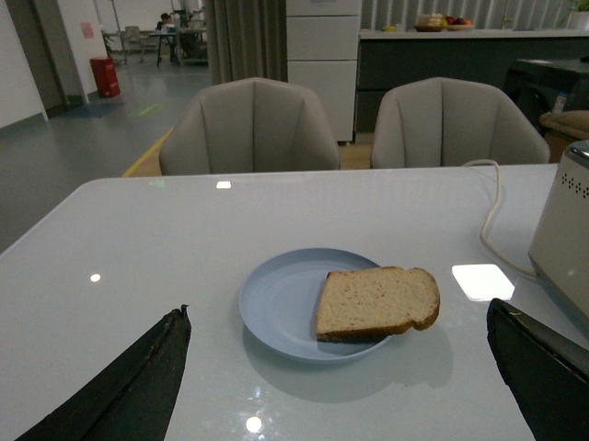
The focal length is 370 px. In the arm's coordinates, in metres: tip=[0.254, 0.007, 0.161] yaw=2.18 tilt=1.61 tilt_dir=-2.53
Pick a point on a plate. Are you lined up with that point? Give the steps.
Plate: at (281, 298)
Going straight down, the gripper lands: below the image
Gap right in the image: about -0.017 m
Gap up in the image: about 0.304 m
Image right, in the arm's axes = (cos(yaw), sin(yaw)) = (cos(2.18), sin(2.18)) = (-0.572, 0.820)
Image up, in the arm's axes = (-sin(yaw), cos(yaw)) = (-0.820, -0.572)
Move = gap right * image right + gap up * image up = -0.017 * (-0.572, 0.820) + 0.304 * (-0.820, -0.572) = (-0.240, -0.188) m
New position = tip + move = (0.254, 0.007) + (-0.240, -0.188) = (0.014, -0.181) m
Length of the move = sqrt((-0.240)^2 + (-0.188)^2) = 0.305 m
Lined up (within 0.02 m)? 0.305 >= 0.02, so no
